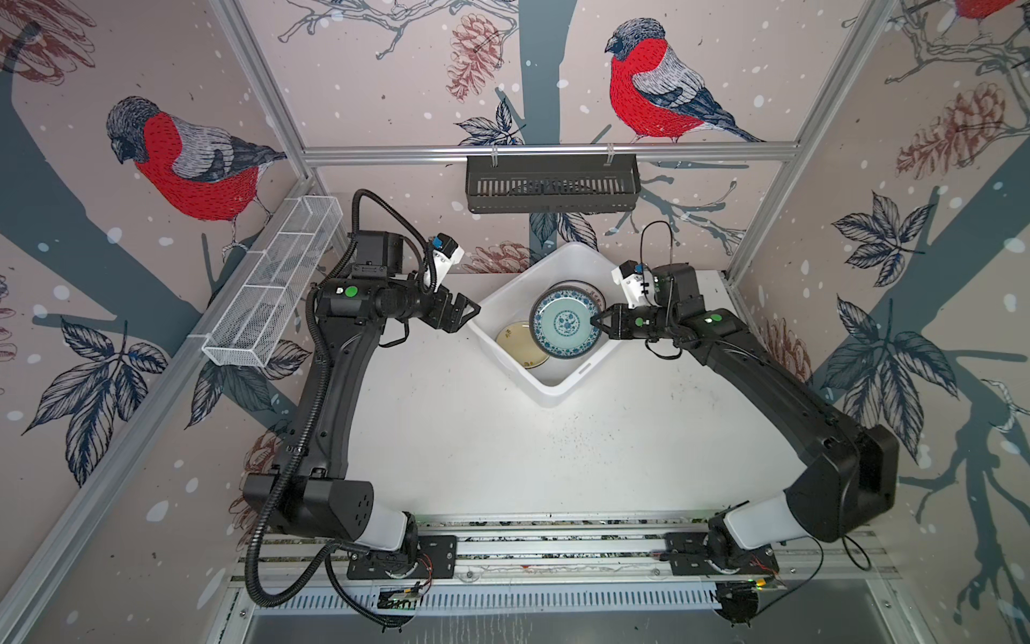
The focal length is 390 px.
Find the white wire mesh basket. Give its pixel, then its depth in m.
(254, 324), 0.725 m
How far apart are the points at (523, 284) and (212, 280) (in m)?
0.651
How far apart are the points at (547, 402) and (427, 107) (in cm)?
74.5
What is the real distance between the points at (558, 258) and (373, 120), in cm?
56.8
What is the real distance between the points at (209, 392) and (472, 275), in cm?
74.1
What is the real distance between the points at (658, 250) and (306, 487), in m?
1.105
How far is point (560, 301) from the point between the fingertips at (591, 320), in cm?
7.5
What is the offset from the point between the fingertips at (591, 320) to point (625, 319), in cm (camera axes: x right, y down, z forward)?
4.5, -0.4, -9.4
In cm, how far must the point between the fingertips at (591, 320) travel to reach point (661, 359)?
16.4
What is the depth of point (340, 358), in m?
0.455
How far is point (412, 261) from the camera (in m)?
1.238
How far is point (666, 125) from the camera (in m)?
0.929
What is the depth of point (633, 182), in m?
0.936
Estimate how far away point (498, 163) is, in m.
0.940
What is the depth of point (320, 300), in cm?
48.9
